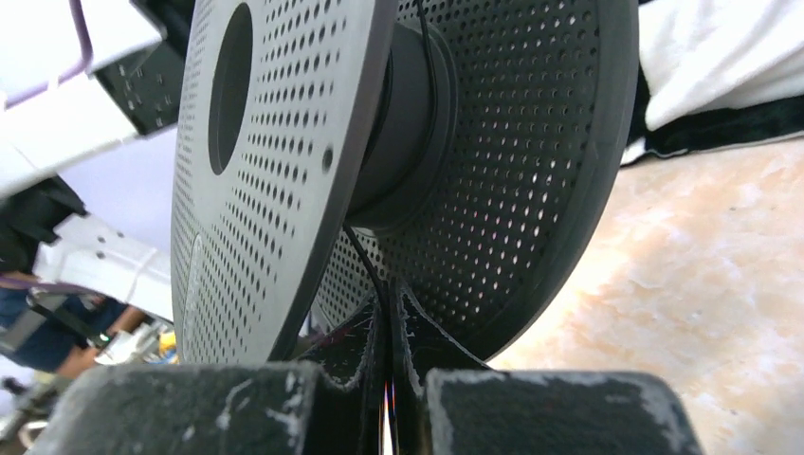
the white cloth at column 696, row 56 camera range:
33.2 cm
